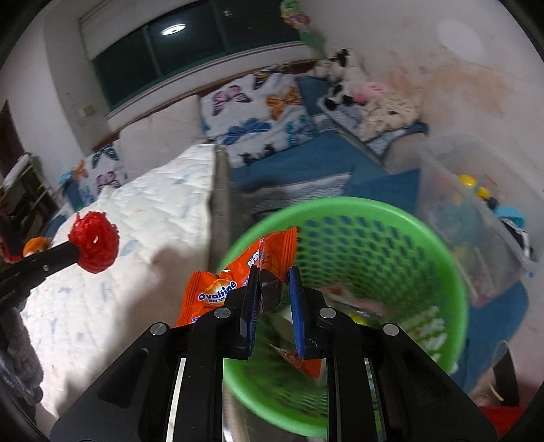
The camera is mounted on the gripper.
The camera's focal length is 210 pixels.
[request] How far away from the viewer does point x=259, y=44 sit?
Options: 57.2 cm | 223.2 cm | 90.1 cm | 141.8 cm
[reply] 141.8 cm
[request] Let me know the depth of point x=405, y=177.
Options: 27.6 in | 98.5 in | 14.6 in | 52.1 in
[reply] 27.6 in
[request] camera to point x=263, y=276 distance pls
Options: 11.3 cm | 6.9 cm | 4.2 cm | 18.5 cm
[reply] 11.3 cm
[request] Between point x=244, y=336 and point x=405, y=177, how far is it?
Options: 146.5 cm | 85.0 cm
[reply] 85.0 cm
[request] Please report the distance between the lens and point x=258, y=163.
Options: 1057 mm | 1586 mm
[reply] 1057 mm
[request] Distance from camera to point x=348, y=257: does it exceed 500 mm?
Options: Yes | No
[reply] No
